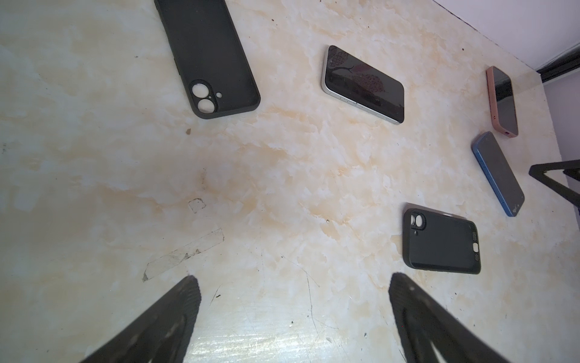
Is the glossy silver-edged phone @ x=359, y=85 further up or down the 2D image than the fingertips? The glossy silver-edged phone @ x=359, y=85 is further up in the 2D image.
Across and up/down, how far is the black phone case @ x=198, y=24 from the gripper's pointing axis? The gripper should go 0.103 m to the left and 0.125 m up.
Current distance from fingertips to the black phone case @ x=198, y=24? That's about 0.266 m.
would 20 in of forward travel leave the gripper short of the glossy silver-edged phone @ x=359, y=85 nope
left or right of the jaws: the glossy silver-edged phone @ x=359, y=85 It's right for the glossy silver-edged phone @ x=359, y=85.
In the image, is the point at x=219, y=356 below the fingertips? Yep.
